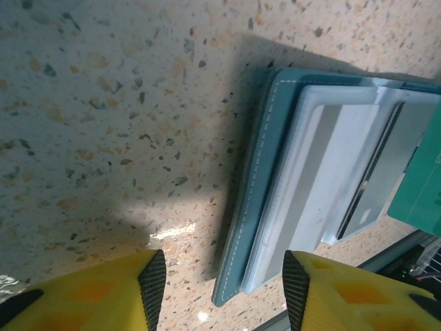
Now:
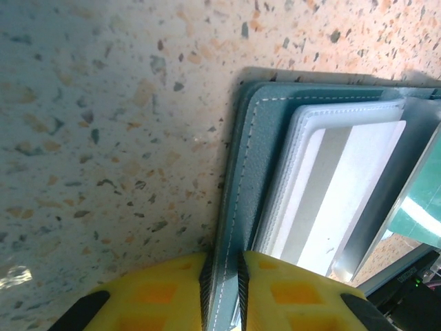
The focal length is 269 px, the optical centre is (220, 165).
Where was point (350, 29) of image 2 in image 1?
[330, 27]
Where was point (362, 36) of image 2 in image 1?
[339, 33]
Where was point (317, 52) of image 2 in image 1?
[305, 44]
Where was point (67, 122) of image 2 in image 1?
[124, 85]
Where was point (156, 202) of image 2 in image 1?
[180, 159]
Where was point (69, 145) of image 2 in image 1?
[124, 103]
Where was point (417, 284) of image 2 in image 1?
[404, 275]
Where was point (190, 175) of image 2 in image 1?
[207, 138]
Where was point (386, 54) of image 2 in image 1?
[361, 49]
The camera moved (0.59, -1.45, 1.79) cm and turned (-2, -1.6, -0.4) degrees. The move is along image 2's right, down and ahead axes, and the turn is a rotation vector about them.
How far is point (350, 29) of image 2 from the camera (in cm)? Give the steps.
Match in image 1: (330, 27)
Lens distortion: small
Without the rotation = (330, 27) rotated by (2, 1.6, 0.4) degrees = (342, 14)
Shift in y = 14 - 29 = -15 px
Pixels from centre = 14 - 165 = -151 px
Depth = (focal length * move down - pixels from centre * move ahead) / shift = (269 * (-1.45) - (-151) * 1.79) / (-15) = (-390.05 - (-270.29)) / (-15) = -119.76 / (-15) = 8.0 cm
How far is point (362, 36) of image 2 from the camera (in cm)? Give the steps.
Match in image 1: (339, 33)
Lens distortion: small
Without the rotation = (339, 33) rotated by (2, 1.6, 0.4) degrees = (351, 20)
Shift in y = 20 - 36 = -16 px
Pixels from centre = 20 - 165 = -145 px
Depth = (focal length * move down - pixels from centre * move ahead) / shift = (269 * (-1.45) - (-145) * 1.79) / (-16) = (-390.05 - (-259.55)) / (-16) = -130.5 / (-16) = 8.2 cm
